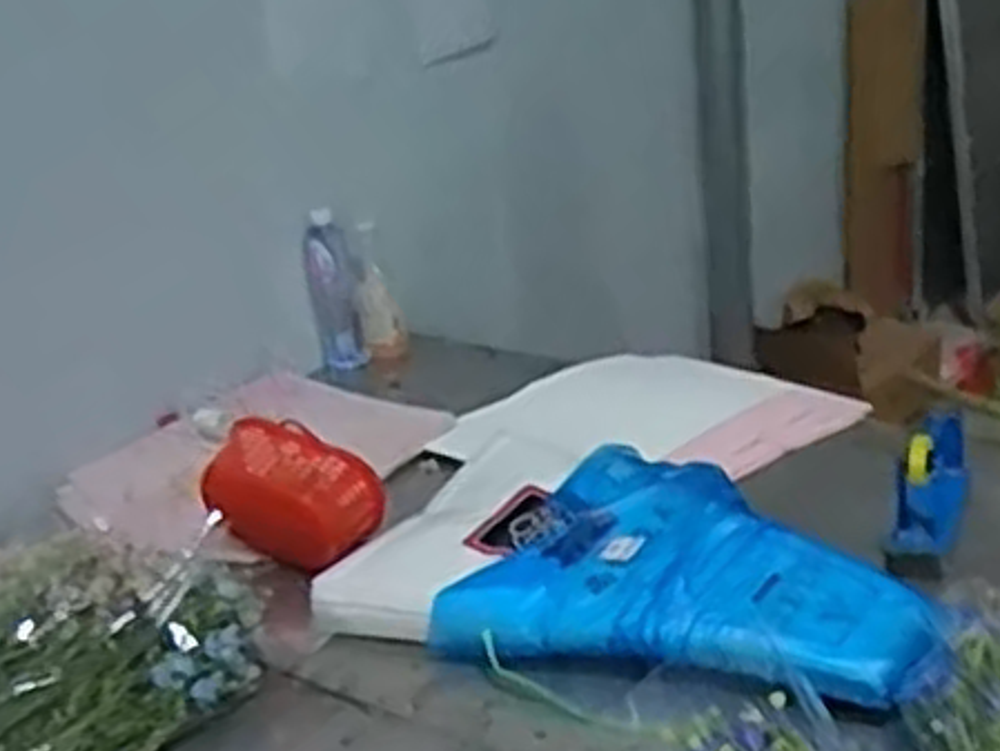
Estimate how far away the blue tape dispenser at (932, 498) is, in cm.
144.3
